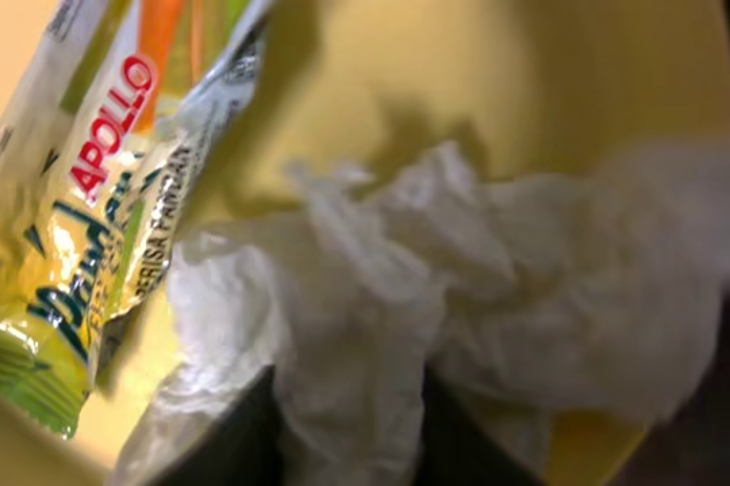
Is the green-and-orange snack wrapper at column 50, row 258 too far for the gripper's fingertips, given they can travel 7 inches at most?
Nope
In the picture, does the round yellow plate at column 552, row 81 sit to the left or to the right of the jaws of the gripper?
Right
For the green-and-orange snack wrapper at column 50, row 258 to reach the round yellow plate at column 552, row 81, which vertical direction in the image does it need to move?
Up
